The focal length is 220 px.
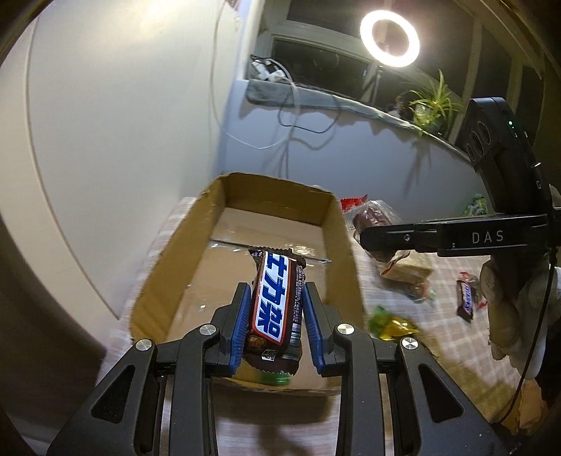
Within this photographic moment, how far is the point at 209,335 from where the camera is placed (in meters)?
0.074

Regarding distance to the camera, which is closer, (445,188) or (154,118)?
(154,118)

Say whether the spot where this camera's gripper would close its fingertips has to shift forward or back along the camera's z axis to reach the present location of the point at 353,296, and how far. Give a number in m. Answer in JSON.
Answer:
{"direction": "forward", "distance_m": 0.049}

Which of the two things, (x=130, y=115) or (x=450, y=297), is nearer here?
(x=130, y=115)

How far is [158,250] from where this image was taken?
258 mm

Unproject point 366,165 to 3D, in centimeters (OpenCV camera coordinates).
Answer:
(32.3, -24.5, 70.3)

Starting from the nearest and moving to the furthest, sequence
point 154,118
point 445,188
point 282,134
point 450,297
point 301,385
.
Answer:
point 301,385 → point 154,118 → point 450,297 → point 282,134 → point 445,188

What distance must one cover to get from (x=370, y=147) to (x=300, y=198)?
0.514 meters

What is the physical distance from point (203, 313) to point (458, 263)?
1.604ft

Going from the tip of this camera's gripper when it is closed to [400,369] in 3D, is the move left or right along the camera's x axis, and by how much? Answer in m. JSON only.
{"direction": "right", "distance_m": 0.044}

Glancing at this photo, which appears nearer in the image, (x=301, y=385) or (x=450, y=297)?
(x=301, y=385)

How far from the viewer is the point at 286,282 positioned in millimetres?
121

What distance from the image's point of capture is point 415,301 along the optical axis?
25.3 centimetres

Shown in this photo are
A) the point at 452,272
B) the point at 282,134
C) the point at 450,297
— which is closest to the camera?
the point at 450,297

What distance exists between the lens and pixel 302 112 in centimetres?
60.0

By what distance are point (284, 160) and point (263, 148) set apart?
0.082 m

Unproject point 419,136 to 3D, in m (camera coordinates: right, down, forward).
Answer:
(0.531, -0.356, 0.612)

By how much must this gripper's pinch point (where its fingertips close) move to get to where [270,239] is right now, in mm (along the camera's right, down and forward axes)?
(-7, -26, 163)

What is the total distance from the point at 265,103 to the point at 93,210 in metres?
0.595

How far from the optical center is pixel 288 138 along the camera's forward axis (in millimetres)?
657

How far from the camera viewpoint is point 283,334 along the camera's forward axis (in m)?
0.102

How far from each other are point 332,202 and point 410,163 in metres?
0.618

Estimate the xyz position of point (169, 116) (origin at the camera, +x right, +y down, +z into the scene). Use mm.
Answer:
(-149, -162, 242)

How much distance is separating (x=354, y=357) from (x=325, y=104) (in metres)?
0.690

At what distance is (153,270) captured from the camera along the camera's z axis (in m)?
0.154

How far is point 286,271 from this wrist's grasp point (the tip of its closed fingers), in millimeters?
15

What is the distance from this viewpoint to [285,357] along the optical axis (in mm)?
95
